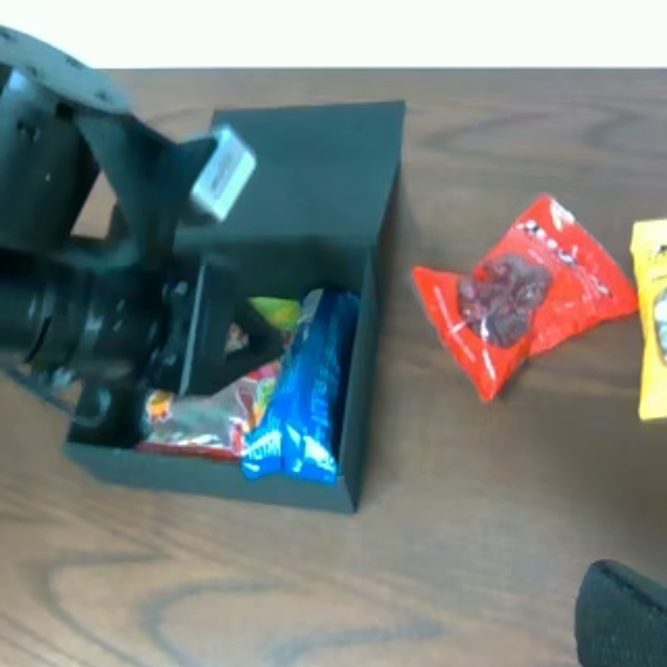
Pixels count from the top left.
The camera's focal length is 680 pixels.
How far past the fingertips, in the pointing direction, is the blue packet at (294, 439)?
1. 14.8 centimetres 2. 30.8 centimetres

2. 30.8 centimetres

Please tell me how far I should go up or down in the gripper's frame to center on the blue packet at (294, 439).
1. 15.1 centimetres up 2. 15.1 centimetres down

2. 15.1 centimetres down

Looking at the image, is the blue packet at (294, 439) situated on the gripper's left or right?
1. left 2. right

2. right

